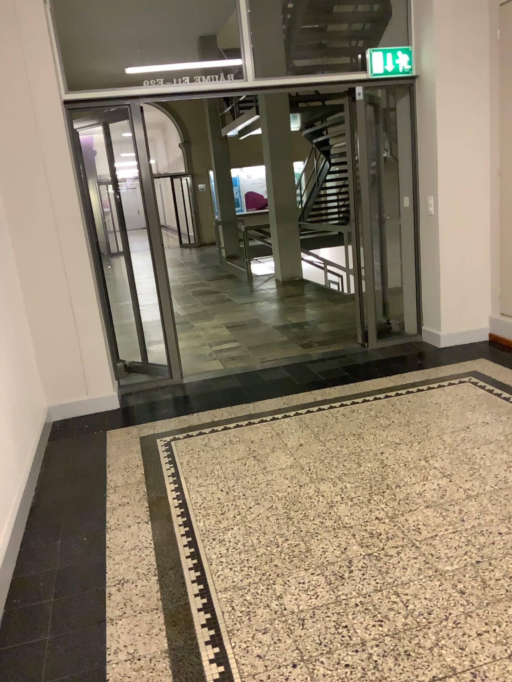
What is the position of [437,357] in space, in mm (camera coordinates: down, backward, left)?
(184, -4422, -1426)

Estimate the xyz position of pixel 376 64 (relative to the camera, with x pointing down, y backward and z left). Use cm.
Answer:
(-213, -446, -96)

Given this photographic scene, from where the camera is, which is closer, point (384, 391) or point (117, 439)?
point (117, 439)

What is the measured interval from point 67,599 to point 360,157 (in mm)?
3815

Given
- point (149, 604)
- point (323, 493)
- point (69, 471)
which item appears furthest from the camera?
point (69, 471)

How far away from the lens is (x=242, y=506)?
2654 mm

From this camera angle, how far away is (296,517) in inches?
99.1

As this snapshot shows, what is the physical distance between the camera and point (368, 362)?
4469 millimetres

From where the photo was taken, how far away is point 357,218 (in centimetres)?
473

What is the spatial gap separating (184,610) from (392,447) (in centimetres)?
149

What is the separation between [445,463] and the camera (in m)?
2.81

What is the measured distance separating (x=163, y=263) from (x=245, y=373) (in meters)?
1.08

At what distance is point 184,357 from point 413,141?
2617 millimetres

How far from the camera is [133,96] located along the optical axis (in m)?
3.98

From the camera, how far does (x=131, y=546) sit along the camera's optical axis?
7.94 ft

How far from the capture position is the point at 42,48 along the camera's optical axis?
3.47 m

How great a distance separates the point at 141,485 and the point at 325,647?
1.43 metres

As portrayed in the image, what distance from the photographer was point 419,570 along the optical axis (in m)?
2.08

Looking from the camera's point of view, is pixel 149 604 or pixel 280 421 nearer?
pixel 149 604

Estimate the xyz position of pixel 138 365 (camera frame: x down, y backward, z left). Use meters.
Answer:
(0.27, -4.88, 1.00)

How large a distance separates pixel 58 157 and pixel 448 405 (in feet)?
9.65

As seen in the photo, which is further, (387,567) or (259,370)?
(259,370)

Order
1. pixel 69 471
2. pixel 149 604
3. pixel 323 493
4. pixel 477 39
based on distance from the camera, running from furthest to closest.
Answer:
1. pixel 477 39
2. pixel 69 471
3. pixel 323 493
4. pixel 149 604
